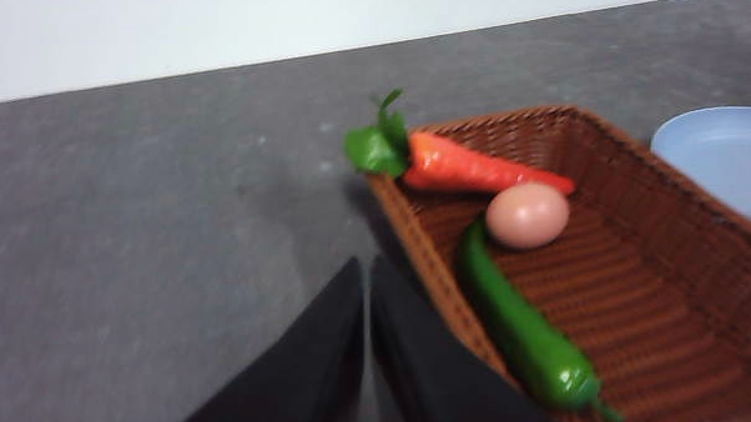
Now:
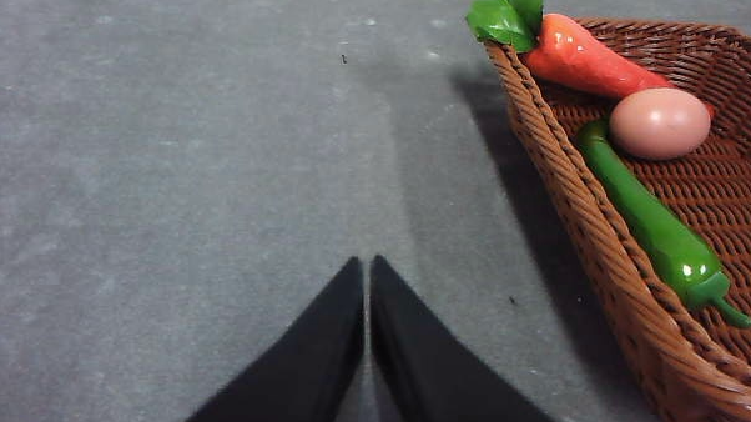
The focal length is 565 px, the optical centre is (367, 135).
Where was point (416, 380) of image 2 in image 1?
on the gripper
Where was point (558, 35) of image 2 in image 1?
[425, 154]
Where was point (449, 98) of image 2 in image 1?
[346, 212]
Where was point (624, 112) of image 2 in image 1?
[496, 212]
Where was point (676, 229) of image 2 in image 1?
[551, 337]
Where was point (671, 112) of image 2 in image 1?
[535, 206]
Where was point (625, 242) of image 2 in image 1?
hidden
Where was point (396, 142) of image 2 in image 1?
[302, 278]
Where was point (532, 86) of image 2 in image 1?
[409, 216]
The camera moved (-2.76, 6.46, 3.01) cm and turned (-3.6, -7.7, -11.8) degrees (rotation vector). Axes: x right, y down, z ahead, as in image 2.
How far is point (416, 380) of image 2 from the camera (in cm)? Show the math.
Match in image 1: it moves with the camera, so can't triangulate
Depth: about 7.5 cm
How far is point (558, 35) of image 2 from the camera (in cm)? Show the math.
Match in image 1: (425, 154)
Lens distortion: small
Without the rotation = (425, 154) rotated by (3.6, 7.7, 11.8) degrees = (501, 138)
Shift in y = 138 - 35 = 103 px
Pixels from centre = 138 - 135 = 3 px
Depth = (focal length * move down - pixels from centre * move ahead) / shift = (565 * 6.46 - 3 * 3.01) / 103 = (3649.9 - 9.03) / 103 = 3640.87 / 103 = 35.3 cm
